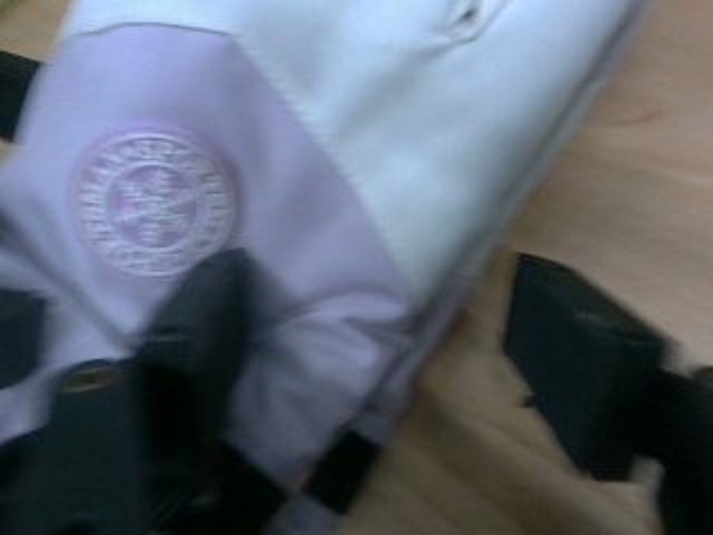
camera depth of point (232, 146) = 3.3 inches
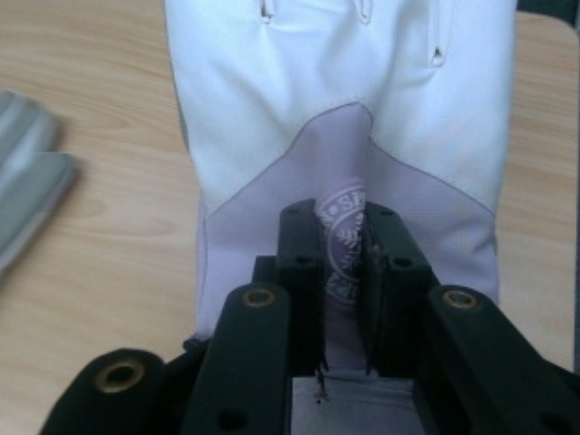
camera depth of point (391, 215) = 3.7 inches
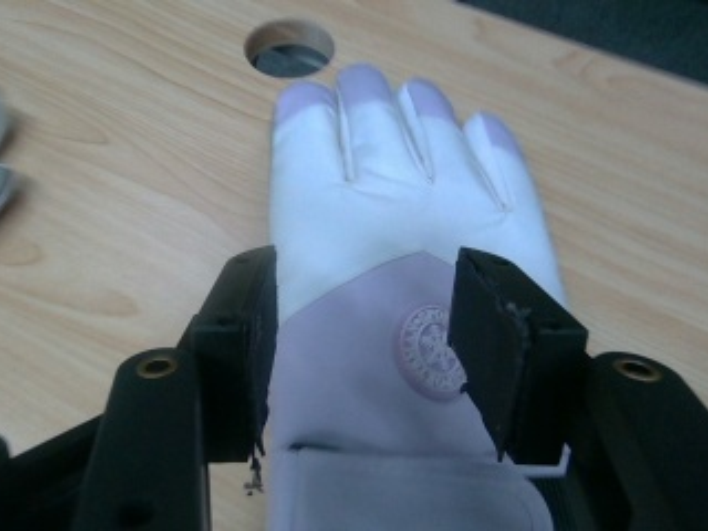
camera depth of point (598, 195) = 9.1 inches
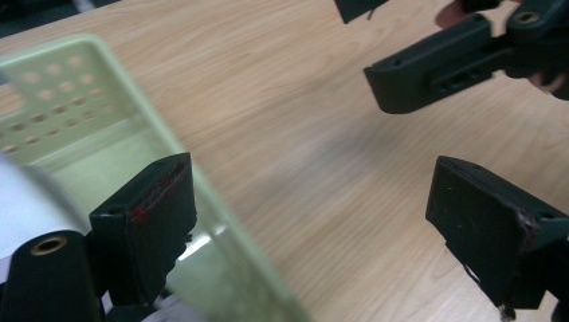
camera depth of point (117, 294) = 2.5 inches
